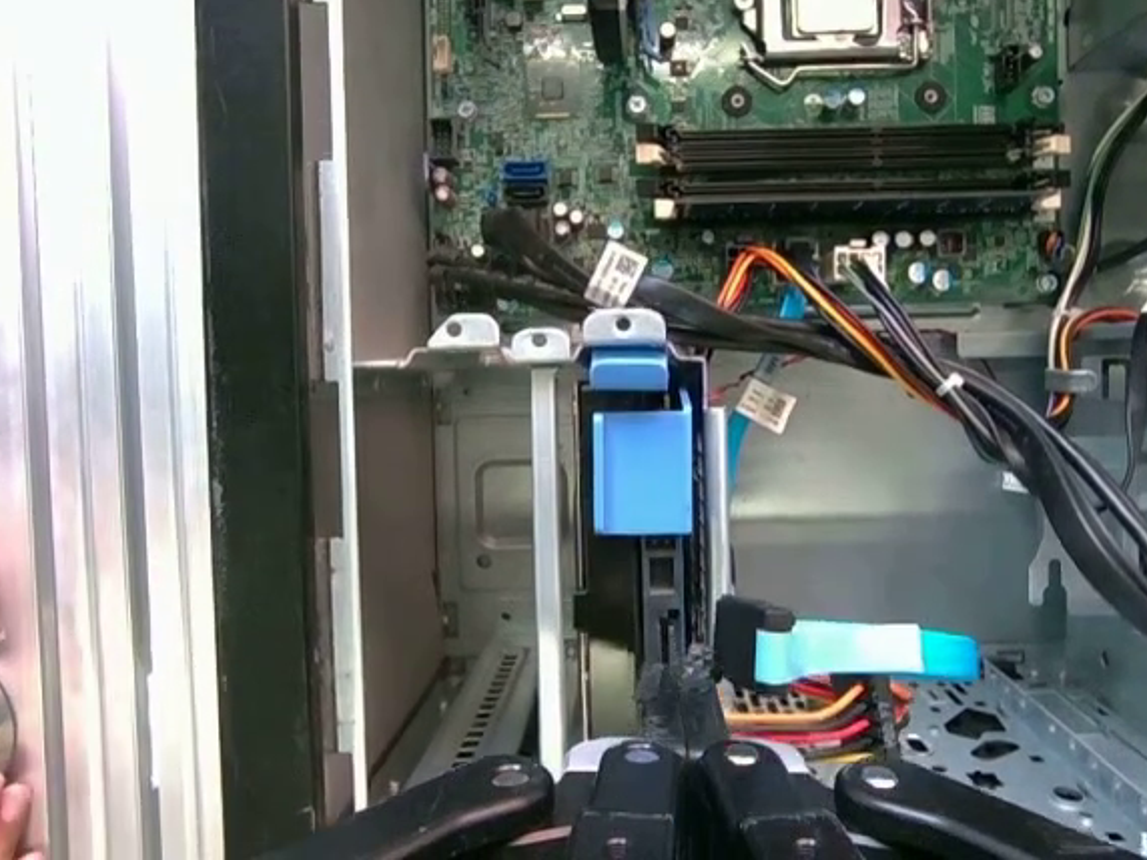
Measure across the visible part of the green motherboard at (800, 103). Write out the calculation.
Physical size ≈ 24.1 cm
Edge pixels: (430, 103), (1057, 103)
Apparent size = 1057 − 430 = 627 px
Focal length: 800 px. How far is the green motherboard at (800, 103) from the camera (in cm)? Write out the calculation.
Distance from the camera = focal length × physical size / apparent size = 800 × 24.1 / 627 = 30.7 cm
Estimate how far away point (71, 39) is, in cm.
32.7
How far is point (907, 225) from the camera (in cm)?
30.3
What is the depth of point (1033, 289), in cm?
30.6
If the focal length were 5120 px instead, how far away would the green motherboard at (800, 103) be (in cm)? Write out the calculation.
Distance from the camera = focal length × physical size / apparent size = 5120 × 24.1 / 627 = 196.8 cm
